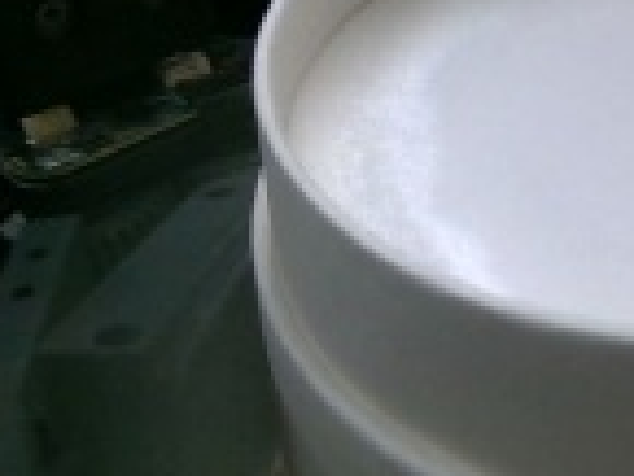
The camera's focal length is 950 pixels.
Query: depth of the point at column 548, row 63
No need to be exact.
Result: 8 centimeters
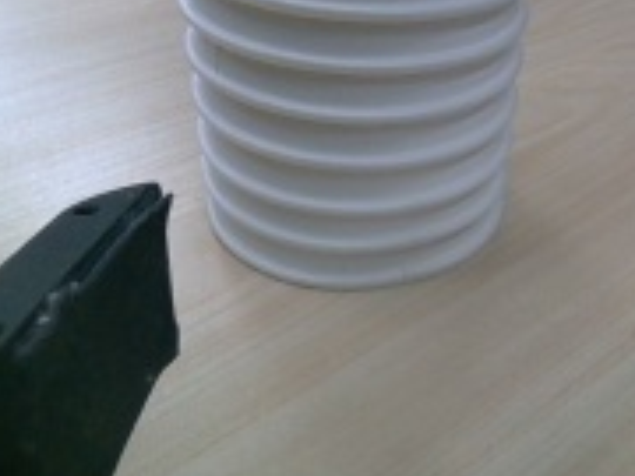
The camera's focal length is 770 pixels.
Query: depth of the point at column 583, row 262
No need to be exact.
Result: 21 centimeters
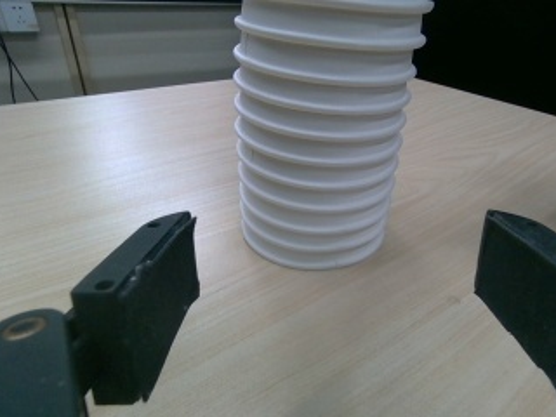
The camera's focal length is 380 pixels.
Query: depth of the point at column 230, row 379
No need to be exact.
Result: 15 centimeters
